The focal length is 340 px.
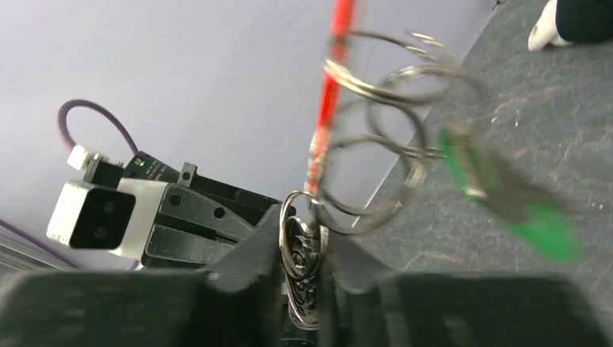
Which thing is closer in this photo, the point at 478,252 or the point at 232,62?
the point at 478,252

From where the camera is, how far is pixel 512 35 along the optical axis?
0.61m

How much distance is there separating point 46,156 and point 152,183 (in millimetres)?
571

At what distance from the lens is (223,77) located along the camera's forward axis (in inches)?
26.92

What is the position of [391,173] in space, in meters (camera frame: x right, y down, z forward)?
(0.172, 0.000, 0.693)

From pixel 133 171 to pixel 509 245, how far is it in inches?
16.40

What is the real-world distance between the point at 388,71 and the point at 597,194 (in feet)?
1.62

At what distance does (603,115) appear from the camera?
0.39m

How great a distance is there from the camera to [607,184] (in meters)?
0.35

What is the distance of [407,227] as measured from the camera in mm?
579

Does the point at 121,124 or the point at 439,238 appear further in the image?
the point at 121,124

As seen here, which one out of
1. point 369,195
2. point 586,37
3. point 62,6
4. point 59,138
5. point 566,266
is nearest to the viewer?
point 566,266

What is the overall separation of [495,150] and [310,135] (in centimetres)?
37.3

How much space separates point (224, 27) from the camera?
26.13 inches

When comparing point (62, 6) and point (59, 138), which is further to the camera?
point (59, 138)

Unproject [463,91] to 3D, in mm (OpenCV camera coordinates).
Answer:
(294, -153, 638)

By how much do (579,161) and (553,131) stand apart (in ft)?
0.21

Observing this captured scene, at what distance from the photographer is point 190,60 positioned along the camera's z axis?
0.66m

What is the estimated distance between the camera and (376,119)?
773mm

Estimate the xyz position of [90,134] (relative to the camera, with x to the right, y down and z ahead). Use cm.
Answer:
(-42.2, -7.7, 65.5)

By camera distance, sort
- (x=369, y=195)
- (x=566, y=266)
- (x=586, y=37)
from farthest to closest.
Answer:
(x=369, y=195) → (x=586, y=37) → (x=566, y=266)

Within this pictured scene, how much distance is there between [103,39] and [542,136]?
2.417ft

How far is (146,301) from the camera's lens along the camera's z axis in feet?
0.12
